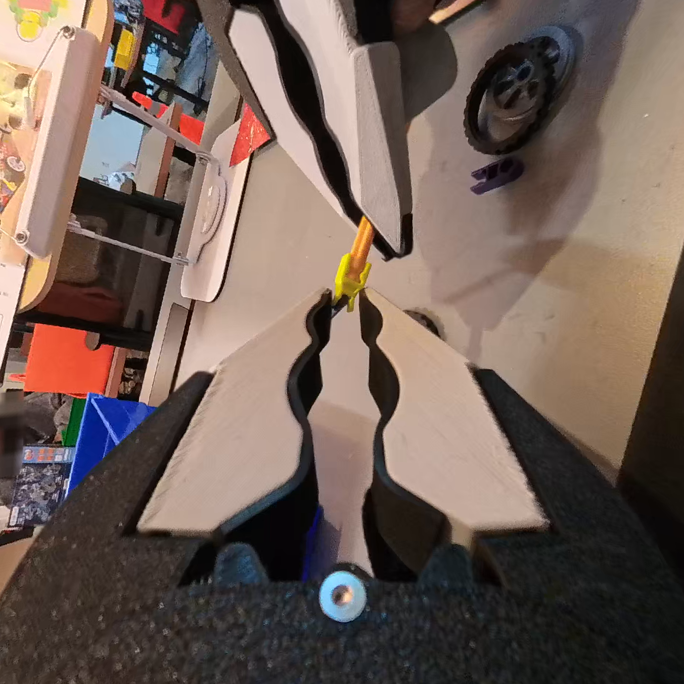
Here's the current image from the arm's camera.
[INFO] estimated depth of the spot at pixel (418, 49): 5.4 inches
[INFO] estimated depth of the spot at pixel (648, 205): 5.4 inches
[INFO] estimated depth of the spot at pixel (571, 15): 6.8 inches
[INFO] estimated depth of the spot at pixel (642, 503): 4.5 inches
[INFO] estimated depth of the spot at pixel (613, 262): 5.6 inches
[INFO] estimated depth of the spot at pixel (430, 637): 1.9 inches
